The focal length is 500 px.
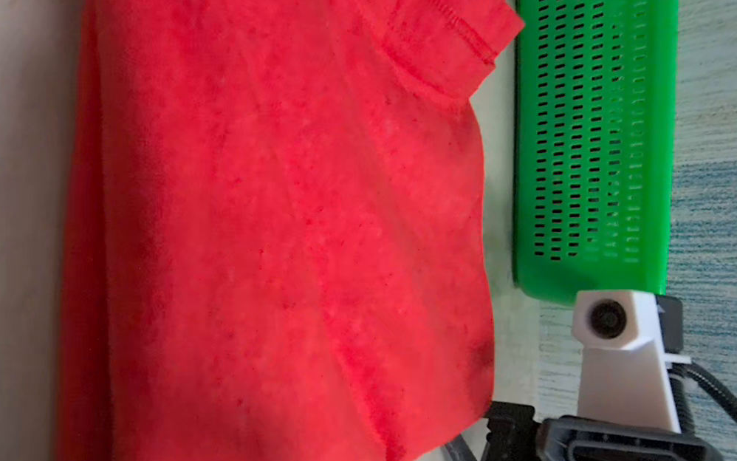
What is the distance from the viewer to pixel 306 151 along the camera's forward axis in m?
0.128

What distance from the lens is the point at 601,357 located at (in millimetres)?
337

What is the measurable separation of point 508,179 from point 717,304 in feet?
1.013

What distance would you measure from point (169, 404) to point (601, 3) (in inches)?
18.35

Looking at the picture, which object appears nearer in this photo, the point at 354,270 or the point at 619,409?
the point at 354,270

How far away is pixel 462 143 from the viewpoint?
25.0cm

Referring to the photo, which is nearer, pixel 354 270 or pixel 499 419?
pixel 354 270

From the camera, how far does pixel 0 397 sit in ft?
0.234

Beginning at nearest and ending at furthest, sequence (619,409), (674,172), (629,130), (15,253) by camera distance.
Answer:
(15,253) → (619,409) → (629,130) → (674,172)

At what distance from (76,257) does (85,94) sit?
1.18 inches

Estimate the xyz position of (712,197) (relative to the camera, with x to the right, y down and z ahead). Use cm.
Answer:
(32.8, -2.7, 64.2)

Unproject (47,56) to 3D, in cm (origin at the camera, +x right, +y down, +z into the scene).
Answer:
(-5.9, -3.1, 8.1)

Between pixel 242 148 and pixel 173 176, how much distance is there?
0.017 m

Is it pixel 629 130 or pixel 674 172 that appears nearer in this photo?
pixel 629 130

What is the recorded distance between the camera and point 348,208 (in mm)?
144

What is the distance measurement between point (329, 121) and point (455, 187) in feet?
0.380

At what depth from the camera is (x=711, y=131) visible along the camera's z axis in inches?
25.28

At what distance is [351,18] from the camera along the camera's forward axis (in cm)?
16.5

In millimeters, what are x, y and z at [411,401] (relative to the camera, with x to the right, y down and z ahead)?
(13, 55, 181)

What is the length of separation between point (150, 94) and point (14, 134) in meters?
0.026

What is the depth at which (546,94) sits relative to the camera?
0.478 metres

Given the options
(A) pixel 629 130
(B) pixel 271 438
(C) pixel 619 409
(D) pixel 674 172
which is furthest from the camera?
(D) pixel 674 172

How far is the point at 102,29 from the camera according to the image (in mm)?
81
